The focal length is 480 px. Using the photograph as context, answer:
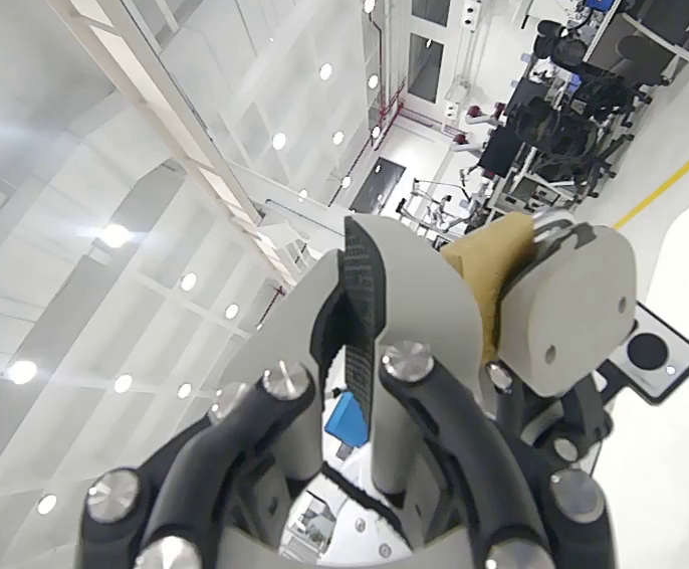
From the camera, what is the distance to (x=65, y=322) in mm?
4296

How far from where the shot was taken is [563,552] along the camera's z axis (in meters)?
0.077

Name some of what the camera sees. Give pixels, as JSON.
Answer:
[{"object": "lock", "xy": [480, 285]}]

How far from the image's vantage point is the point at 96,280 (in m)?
4.440

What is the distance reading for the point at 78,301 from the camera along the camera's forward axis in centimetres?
436.0

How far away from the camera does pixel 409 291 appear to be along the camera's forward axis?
0.371 feet
